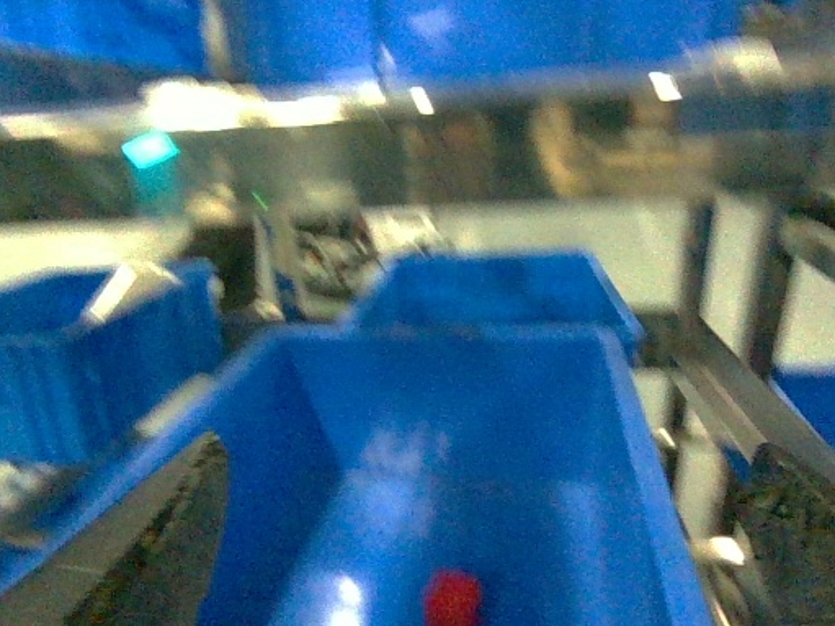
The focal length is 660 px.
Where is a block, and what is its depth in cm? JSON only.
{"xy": [453, 610], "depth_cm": 48.9}
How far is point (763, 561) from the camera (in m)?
0.094
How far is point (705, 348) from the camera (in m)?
0.990
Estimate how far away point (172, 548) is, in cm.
8.0
